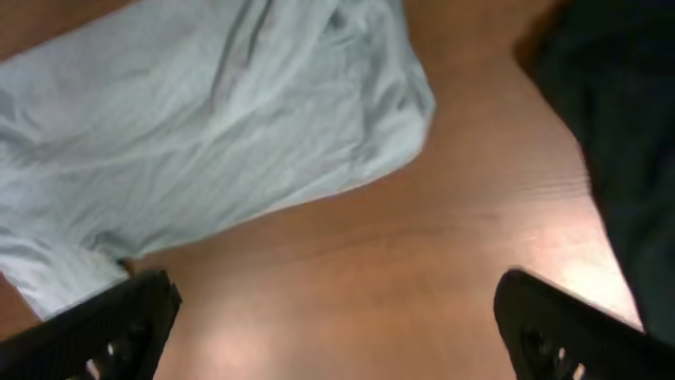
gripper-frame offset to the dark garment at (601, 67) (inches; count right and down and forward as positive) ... [7.3, -2.0, 7.1]
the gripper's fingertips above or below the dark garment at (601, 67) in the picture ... below
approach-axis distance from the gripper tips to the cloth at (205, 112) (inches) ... 9.8
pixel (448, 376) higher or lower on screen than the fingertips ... lower
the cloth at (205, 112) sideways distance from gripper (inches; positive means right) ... -4.8
